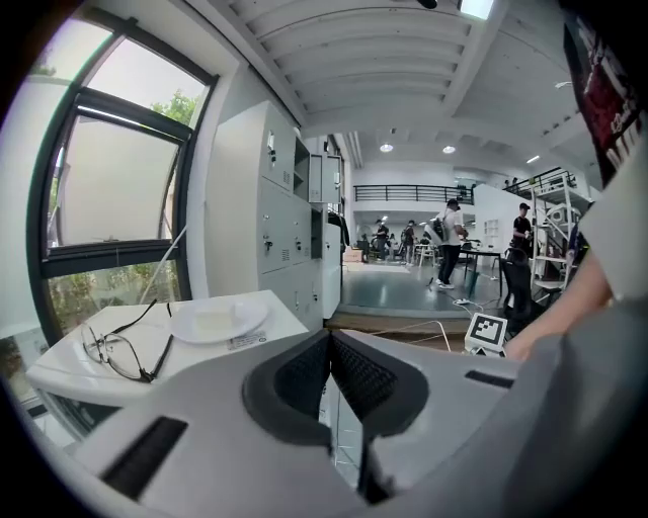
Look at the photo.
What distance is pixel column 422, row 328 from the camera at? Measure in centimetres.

139.5cm

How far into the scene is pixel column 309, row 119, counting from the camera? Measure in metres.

1.702m

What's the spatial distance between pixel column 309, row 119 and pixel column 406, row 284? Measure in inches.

125.5in

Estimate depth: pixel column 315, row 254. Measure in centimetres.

121.6cm

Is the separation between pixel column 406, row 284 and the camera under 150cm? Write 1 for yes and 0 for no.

0

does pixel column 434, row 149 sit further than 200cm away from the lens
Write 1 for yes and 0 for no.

1

